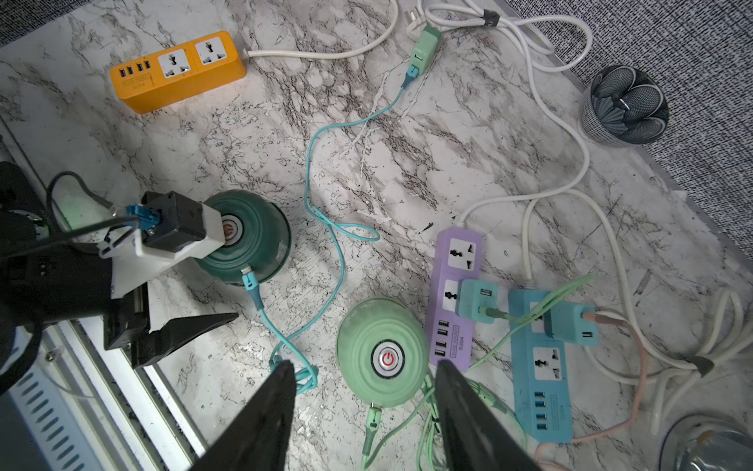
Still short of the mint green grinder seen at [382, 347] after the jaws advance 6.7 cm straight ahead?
Yes.
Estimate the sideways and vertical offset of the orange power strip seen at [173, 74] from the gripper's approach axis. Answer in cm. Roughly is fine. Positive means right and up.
(-26, 10)
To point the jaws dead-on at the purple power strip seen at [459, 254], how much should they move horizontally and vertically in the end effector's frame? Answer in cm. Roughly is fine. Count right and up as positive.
(12, -9)
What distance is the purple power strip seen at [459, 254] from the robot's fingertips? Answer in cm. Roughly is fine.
27
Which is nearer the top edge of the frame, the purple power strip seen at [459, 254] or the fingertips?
The purple power strip seen at [459, 254].
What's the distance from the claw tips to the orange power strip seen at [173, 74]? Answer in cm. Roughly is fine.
44
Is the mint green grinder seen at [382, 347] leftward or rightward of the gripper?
right
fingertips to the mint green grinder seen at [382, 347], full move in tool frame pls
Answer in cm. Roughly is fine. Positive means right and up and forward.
(1, -10, 10)
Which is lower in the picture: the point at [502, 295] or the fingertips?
The fingertips.
